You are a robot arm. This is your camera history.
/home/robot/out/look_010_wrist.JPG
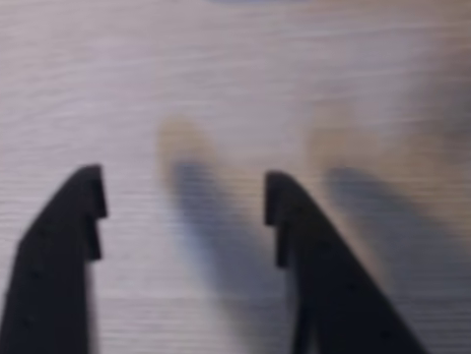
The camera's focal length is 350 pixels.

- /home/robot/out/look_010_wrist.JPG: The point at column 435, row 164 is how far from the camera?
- Close to 0.142 m.
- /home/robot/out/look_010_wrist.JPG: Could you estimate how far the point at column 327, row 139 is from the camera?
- I'd say 0.142 m.
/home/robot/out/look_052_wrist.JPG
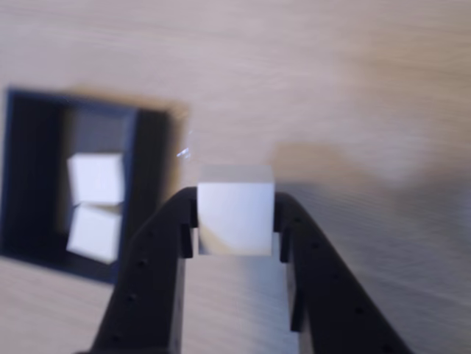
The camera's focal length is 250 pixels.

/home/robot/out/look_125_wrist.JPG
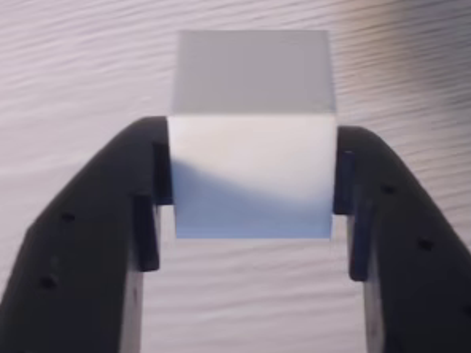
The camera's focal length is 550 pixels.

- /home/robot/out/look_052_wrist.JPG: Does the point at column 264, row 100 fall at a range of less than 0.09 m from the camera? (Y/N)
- N
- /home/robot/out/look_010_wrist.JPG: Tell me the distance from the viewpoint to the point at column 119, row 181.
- Looks like 0.146 m.
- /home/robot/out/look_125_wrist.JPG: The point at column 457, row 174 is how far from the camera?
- Estimated at 0.193 m.
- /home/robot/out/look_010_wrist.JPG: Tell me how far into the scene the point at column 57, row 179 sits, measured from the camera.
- I'd estimate 0.146 m.
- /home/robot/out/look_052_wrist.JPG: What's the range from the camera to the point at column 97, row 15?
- 0.206 m, roughly.
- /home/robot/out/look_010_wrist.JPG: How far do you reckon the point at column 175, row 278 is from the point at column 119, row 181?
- The distance is about 0.047 m.
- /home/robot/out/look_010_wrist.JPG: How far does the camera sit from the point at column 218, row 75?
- 0.139 m or so.
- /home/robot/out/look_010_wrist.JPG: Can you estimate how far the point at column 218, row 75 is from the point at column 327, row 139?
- It's about 0.050 m.
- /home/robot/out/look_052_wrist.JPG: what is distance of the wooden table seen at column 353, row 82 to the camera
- Around 0.171 m.
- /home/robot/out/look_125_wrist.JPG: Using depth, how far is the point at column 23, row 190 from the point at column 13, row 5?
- Straight line: 0.070 m.
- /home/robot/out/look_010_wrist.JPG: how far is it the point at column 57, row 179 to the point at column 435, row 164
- 0.153 m or so.
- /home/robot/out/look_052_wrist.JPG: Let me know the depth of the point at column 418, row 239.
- It's roughly 0.169 m from the lens.
